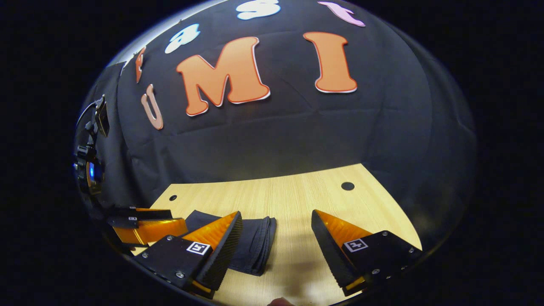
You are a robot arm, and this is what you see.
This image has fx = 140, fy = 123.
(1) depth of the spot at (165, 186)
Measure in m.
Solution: ~0.764 metres
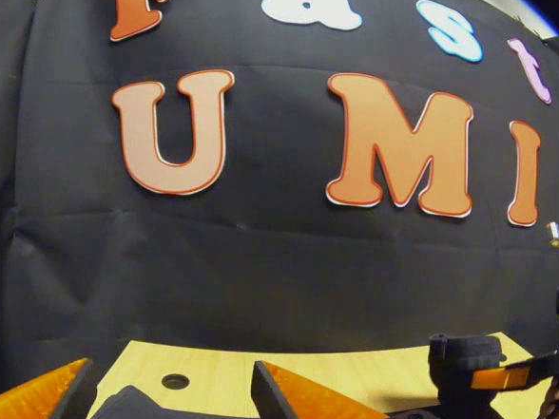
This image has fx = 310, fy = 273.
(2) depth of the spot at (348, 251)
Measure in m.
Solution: ~0.592 metres
